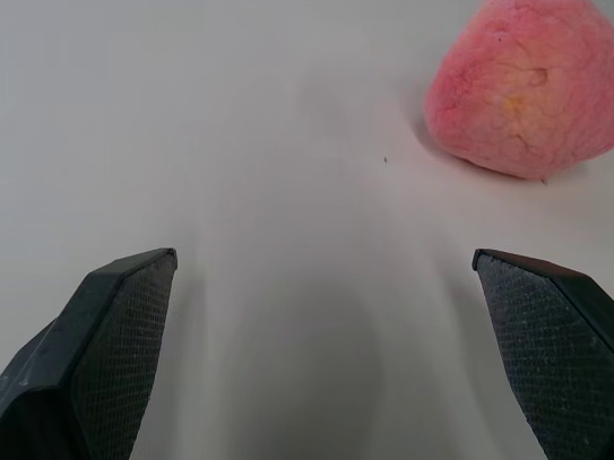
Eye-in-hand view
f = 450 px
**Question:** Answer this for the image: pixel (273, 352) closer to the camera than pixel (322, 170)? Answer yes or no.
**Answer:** Yes

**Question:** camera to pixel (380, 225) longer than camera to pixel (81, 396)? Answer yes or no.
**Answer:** Yes

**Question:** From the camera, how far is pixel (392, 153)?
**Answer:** Around 17.0 cm

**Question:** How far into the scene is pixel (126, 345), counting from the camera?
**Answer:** Around 7.2 cm

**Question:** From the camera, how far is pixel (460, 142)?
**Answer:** Around 16.1 cm

